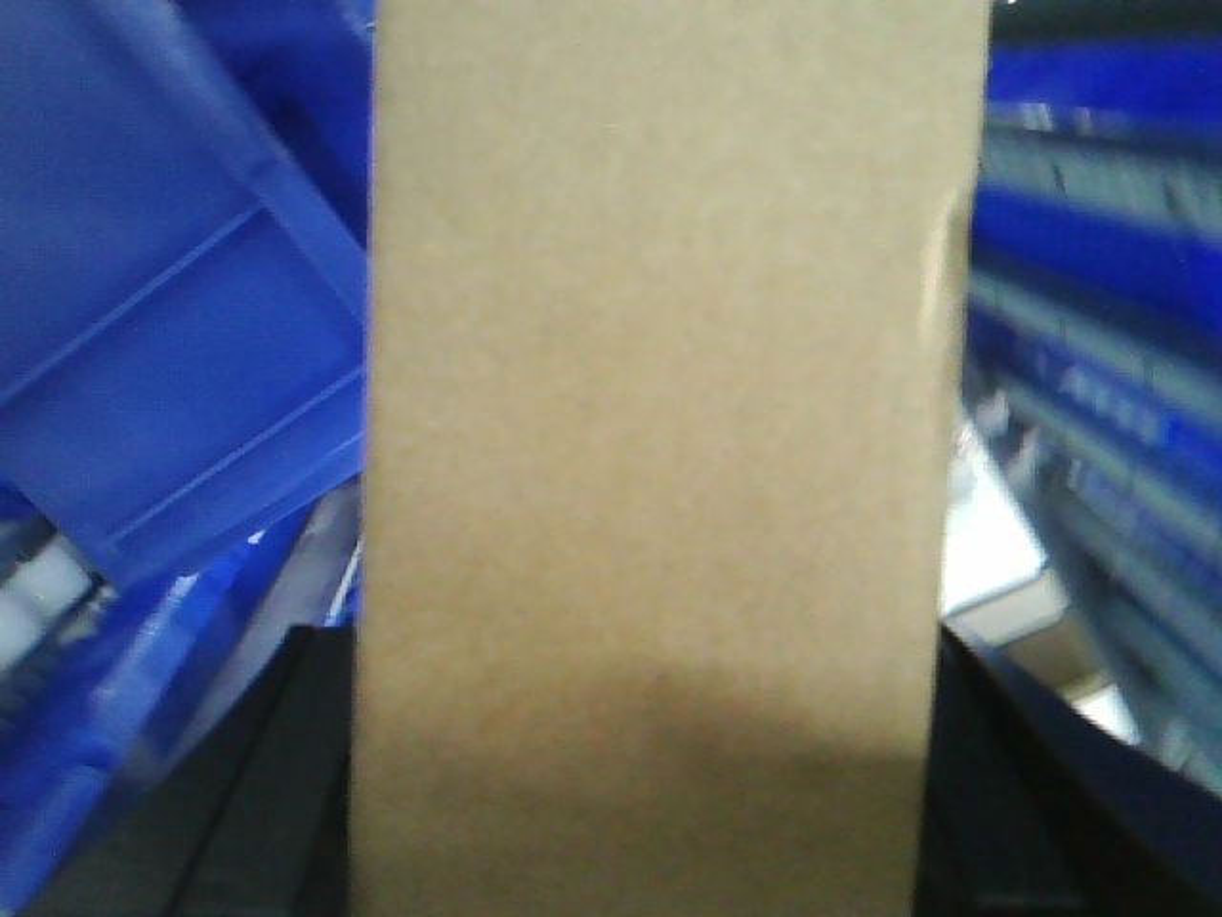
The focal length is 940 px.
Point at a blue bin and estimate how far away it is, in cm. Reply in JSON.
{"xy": [184, 304], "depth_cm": 39.2}
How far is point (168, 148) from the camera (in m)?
0.365
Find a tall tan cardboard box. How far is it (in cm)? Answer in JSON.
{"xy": [669, 237], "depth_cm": 7.9}
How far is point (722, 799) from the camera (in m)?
0.083
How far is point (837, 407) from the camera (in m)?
0.079
